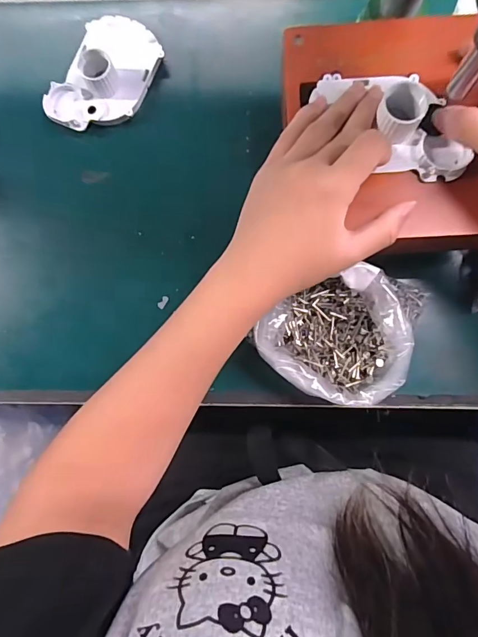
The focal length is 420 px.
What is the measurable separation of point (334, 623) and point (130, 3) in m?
0.485

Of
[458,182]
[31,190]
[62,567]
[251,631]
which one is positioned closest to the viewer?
[251,631]

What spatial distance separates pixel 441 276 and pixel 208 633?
306 millimetres

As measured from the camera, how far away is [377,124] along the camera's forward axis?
26.8 centimetres

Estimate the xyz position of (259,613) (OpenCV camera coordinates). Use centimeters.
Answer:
(1.1, 15.3, 21.8)

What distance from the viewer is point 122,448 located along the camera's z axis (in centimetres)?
27.4

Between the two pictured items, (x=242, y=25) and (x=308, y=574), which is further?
(x=242, y=25)

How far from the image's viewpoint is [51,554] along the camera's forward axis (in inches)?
9.41

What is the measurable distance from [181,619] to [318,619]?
72 mm

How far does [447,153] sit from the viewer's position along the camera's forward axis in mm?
274

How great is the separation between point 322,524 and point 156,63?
382mm

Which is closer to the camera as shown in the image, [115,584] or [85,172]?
[115,584]

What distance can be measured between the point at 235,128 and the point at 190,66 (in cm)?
6.7

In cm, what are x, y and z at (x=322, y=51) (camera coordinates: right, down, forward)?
(5.7, -18.2, 28.8)

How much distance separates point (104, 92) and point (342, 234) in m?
0.240

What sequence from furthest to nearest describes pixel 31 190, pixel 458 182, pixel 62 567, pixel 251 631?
pixel 31 190 > pixel 458 182 > pixel 62 567 > pixel 251 631

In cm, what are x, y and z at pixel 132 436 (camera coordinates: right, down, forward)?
(-7.0, 7.7, 27.7)

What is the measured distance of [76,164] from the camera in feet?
1.172

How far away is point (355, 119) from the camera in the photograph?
10.47 inches

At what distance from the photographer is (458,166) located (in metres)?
0.272

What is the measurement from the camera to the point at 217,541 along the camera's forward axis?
266 millimetres

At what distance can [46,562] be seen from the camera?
235 mm

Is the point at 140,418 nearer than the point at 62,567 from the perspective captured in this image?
No
